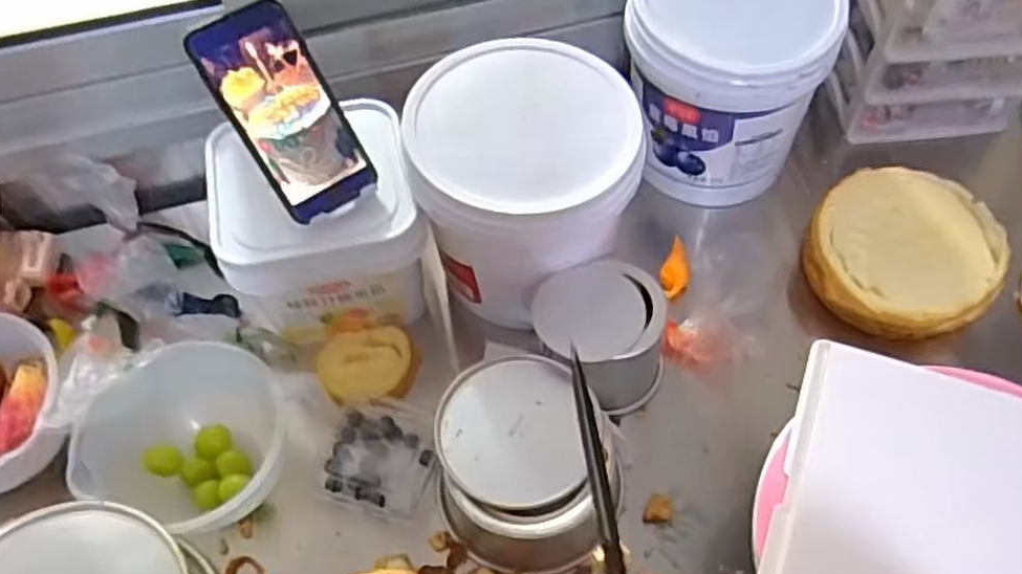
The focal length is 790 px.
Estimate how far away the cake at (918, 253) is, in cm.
77.9
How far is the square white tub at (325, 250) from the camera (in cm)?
72.4
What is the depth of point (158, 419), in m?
0.60
